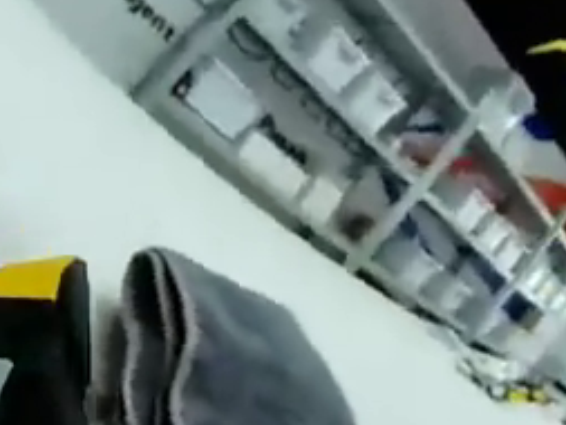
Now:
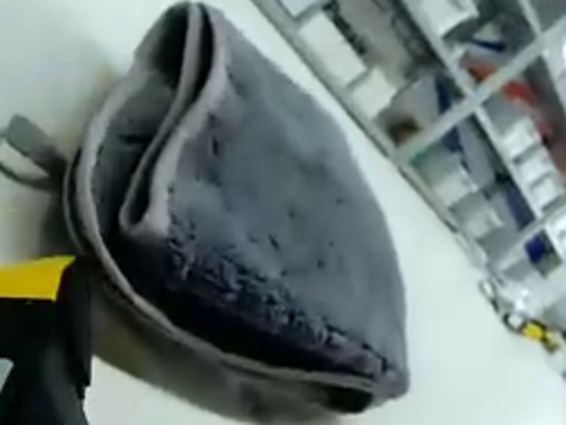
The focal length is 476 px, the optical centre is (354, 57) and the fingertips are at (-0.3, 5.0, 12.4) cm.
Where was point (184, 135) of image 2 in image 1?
[180, 381]
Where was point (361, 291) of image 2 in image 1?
out of view
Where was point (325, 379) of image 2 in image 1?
out of view
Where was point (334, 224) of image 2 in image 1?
[292, 400]
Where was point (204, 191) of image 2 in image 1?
[202, 406]
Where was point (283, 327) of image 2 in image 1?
out of view
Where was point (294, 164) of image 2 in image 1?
[257, 370]
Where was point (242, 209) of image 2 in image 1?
[230, 410]
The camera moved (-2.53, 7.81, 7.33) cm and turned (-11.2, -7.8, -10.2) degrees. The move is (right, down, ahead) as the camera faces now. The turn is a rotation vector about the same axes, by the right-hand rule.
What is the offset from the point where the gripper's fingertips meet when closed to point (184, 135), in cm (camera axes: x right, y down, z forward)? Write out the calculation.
Same point in image 1: (180, 381)
Lens distortion: too large to triangulate
Depth by eye ≈ 14.9 cm
Right of the camera ≈ -5.6 cm
Down from the camera ≈ 2.6 cm
From the fingertips = (right, down, depth) - fingertips = (-5.6, 2.6, 14.9) - (-0.3, 5.0, 12.4) = (-5.3, -2.4, 2.5) cm
Would closing now pinch that exact spot? no
